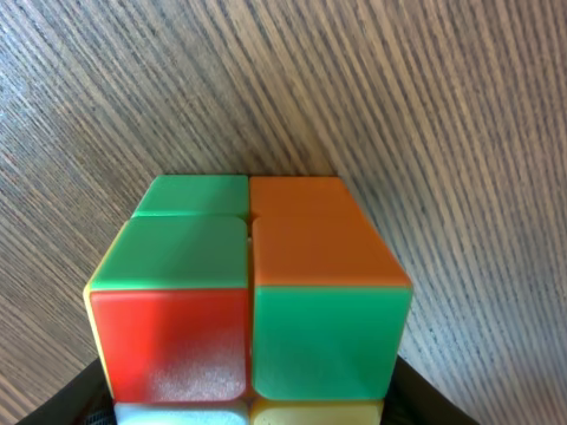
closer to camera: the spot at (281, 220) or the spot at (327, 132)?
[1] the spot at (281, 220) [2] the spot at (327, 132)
[1] the spot at (281, 220)

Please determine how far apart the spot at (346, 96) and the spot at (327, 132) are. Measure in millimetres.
10 mm

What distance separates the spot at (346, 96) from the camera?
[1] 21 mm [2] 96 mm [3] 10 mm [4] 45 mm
[2] 96 mm

